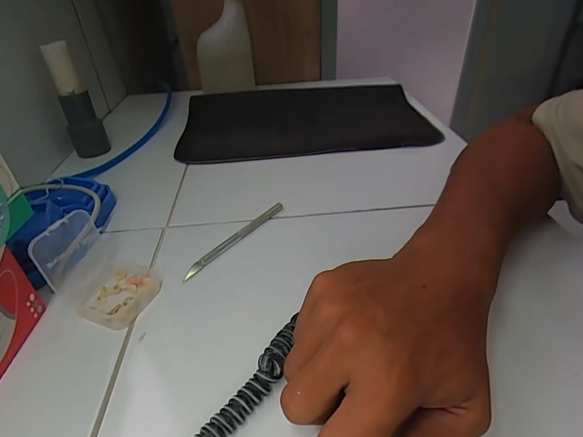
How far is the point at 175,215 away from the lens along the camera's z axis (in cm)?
58.4

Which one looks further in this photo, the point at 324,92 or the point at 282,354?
the point at 324,92

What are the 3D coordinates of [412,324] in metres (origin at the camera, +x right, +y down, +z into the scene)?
(0.063, 0.055, 0.191)

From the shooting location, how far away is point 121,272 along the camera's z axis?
1.060ft

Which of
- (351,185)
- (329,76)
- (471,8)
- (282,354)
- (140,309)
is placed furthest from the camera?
(471,8)

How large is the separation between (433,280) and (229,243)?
20.2 cm

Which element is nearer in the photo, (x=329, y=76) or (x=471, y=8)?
(x=329, y=76)

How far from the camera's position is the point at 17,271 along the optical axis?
27.3 centimetres

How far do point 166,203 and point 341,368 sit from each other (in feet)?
1.277

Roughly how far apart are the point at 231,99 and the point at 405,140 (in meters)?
0.316

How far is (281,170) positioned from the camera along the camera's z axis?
53.4 centimetres

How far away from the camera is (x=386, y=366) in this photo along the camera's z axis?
17.5 centimetres

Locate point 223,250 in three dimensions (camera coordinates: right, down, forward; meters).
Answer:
(-0.066, 0.031, 0.350)

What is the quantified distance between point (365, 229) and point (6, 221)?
1.007 ft

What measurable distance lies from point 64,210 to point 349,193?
40.4 centimetres

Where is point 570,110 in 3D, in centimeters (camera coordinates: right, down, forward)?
(24.3, -9.5, 32.2)

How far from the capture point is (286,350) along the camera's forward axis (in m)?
0.247

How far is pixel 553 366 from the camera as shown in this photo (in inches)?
9.72

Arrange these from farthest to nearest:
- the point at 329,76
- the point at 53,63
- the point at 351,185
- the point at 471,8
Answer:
the point at 471,8
the point at 329,76
the point at 351,185
the point at 53,63

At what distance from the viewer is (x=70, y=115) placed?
0.494 m

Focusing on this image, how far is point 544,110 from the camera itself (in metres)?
0.338

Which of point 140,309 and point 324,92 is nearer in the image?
point 140,309

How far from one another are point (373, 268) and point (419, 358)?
0.067 meters
